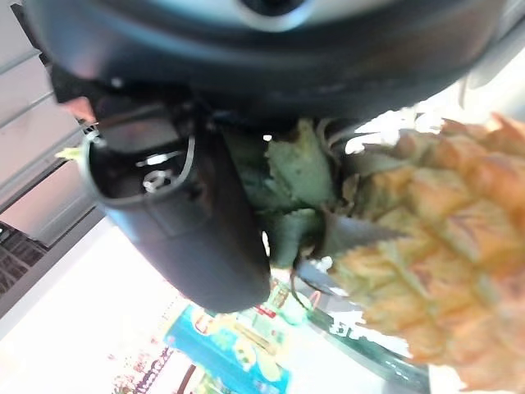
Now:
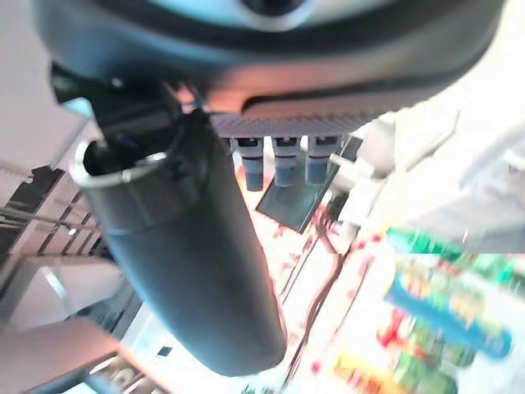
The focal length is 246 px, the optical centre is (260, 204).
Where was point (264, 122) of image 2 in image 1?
moved
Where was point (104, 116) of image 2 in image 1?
on the gripper
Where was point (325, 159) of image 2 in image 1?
moved
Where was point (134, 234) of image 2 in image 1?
on the gripper
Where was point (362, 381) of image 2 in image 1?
out of view
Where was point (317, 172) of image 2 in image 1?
moved
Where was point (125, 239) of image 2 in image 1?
on the gripper
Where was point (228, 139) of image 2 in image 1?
moved
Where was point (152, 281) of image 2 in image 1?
on the gripper
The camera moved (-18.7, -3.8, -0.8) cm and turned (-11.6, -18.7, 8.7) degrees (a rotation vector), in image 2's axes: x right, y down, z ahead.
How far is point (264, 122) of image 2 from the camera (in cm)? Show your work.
Match in image 1: it moved, so can't triangulate
Depth: about 7.3 cm
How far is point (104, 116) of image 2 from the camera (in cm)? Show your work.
Match in image 1: it moves with the camera, so can't triangulate
Depth: about 4.8 cm
